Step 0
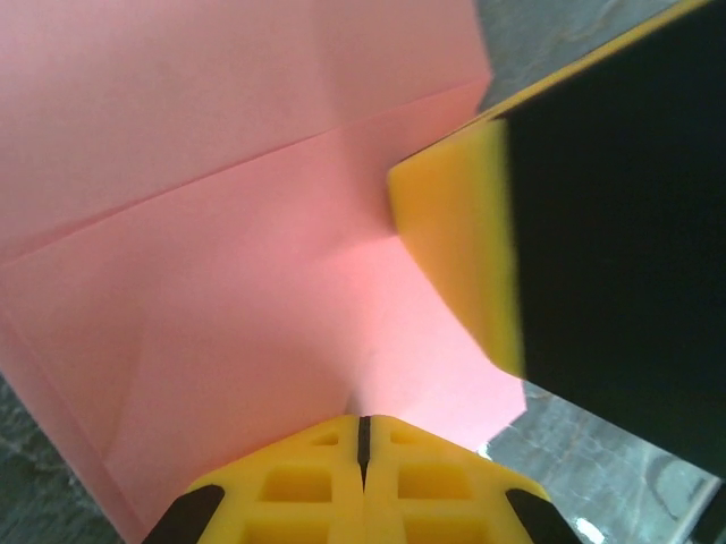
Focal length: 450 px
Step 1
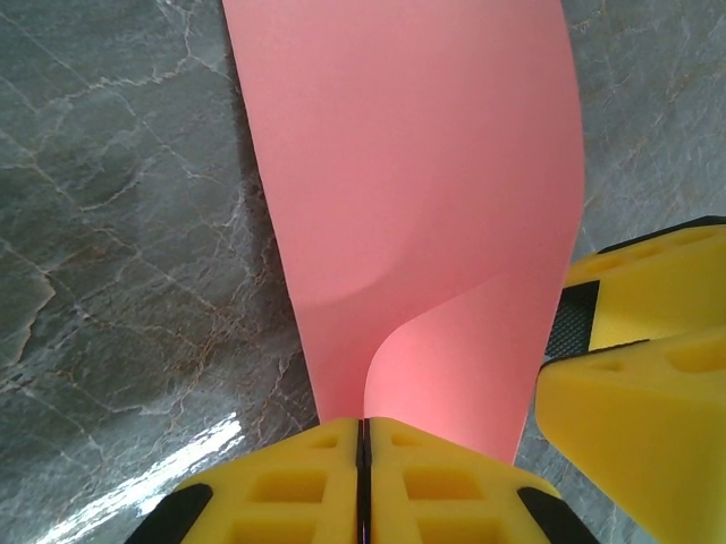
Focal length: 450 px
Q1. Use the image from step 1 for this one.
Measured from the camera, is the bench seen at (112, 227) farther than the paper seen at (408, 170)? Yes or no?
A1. No.

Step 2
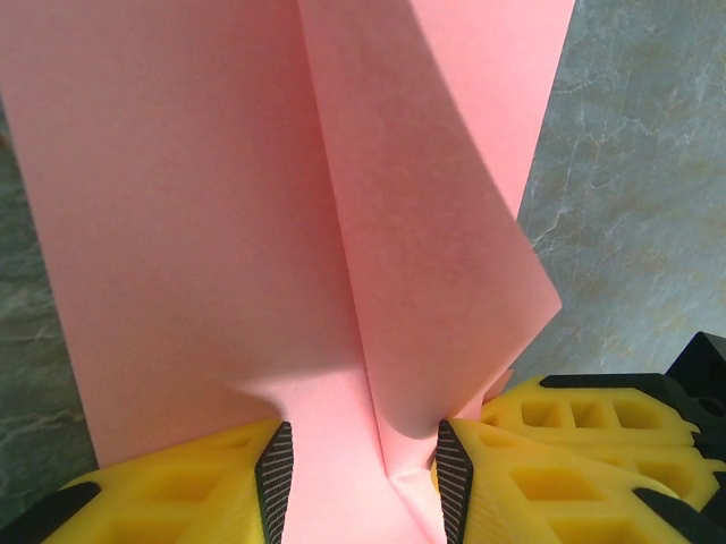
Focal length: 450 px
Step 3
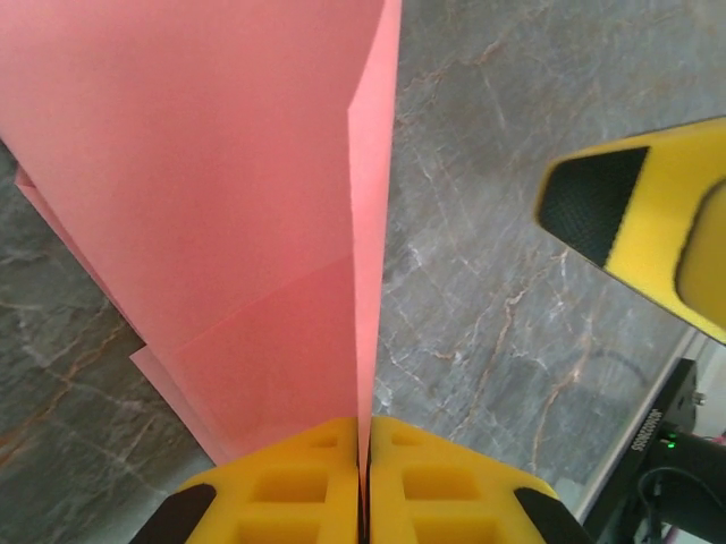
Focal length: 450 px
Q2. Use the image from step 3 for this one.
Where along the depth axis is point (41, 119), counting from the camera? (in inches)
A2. About 2.8 inches.

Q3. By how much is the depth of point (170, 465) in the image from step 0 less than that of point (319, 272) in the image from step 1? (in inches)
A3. 2.0 inches.

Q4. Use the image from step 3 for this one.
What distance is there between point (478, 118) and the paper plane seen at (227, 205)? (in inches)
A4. About 3.8 inches.

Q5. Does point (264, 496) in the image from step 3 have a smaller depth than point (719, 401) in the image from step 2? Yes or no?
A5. Yes.

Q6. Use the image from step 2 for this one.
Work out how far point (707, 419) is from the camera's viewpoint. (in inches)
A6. About 4.7 inches.

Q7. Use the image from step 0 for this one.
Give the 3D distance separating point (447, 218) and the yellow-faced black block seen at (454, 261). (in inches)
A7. About 0.3 inches.

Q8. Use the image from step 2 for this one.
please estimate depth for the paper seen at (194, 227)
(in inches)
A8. About 2.5 inches.

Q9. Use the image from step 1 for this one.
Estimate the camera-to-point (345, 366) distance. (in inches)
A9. About 5.2 inches.

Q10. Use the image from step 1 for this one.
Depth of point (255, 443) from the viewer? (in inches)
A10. About 4.8 inches.

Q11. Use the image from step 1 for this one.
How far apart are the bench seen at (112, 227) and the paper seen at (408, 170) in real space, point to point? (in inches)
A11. About 3.3 inches.

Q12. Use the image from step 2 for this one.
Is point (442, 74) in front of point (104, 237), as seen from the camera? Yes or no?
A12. No.

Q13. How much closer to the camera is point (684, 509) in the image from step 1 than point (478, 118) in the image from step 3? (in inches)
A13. 3.1 inches.

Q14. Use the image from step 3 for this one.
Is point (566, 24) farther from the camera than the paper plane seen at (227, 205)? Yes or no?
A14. Yes.

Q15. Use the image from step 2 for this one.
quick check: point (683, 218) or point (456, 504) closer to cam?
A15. Point (456, 504).

